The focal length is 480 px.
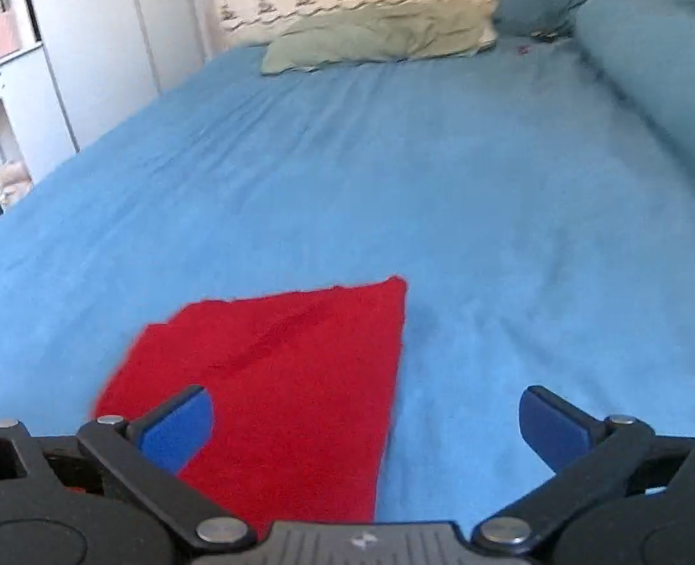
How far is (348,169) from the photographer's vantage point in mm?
635

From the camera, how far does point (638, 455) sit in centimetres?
7.2

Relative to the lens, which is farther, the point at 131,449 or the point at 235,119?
the point at 235,119

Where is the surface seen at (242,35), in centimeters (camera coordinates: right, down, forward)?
(-39.4, -91.4, 159.7)

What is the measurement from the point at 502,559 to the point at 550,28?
1472 millimetres

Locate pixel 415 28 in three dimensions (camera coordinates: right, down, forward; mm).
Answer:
(172, -665, 1136)

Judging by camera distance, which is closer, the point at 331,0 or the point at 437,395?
the point at 437,395

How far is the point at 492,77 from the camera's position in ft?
3.126

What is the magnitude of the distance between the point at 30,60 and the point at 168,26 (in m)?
0.766

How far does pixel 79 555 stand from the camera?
0.155 ft

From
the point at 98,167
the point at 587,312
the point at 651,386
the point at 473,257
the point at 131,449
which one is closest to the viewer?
the point at 131,449

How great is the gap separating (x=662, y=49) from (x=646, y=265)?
443mm

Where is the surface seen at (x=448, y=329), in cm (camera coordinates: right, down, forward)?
(7.6, 3.6, 35.9)

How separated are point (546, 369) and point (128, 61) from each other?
5.258 ft

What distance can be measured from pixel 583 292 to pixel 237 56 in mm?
1523

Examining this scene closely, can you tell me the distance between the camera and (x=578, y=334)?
1.080 feet

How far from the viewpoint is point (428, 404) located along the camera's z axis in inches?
11.94

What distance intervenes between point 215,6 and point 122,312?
1.594 m

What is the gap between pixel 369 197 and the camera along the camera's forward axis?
560 mm

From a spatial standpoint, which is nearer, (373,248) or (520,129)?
(373,248)

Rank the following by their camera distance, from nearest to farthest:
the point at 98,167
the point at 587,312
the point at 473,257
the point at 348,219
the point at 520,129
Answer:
the point at 587,312 → the point at 473,257 → the point at 348,219 → the point at 520,129 → the point at 98,167

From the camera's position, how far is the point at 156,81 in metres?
1.558

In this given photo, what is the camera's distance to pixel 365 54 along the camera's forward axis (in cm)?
117.5
